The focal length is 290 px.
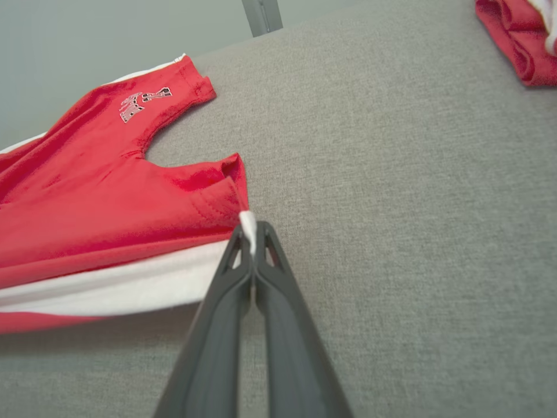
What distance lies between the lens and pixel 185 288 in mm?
129

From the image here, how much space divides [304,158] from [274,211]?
4.4 centimetres

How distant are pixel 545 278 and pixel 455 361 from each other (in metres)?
0.051

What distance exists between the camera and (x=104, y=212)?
0.599ft

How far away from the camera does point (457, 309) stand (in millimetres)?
127

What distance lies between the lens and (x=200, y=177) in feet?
0.618

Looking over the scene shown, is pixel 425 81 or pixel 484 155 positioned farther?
pixel 425 81

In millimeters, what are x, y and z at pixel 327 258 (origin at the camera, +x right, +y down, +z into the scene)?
(25, 26, 152)

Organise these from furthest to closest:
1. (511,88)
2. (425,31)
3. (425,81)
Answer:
1. (425,31)
2. (425,81)
3. (511,88)

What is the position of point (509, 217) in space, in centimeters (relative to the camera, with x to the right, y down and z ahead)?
(10.6, 0.4, 14.3)

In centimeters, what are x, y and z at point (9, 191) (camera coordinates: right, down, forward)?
(-26.8, -1.8, 25.0)

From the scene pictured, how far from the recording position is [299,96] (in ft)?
0.789

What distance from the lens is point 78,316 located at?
0.137 m

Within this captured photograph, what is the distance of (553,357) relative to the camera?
0.366ft

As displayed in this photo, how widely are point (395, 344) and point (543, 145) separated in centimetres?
13.1

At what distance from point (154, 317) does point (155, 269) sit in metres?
0.042

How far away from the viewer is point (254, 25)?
665 mm

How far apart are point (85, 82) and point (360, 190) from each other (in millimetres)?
905

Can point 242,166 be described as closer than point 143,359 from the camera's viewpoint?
No

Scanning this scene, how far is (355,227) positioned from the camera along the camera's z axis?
0.158m

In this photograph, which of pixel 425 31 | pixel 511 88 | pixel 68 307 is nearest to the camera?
pixel 68 307

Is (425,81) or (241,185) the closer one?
(241,185)

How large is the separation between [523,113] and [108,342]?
276 mm
